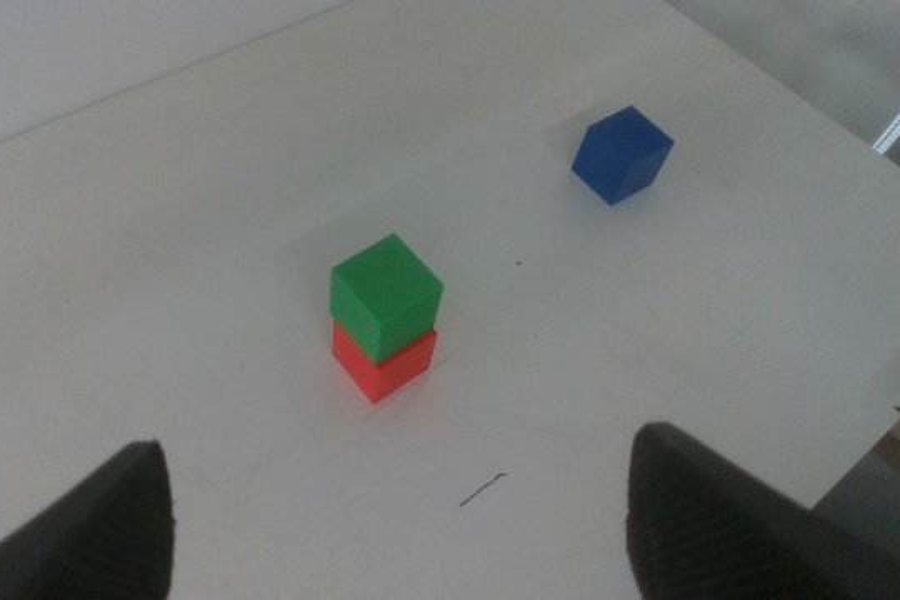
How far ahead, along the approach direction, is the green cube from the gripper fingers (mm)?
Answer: Approx. 323 millimetres.
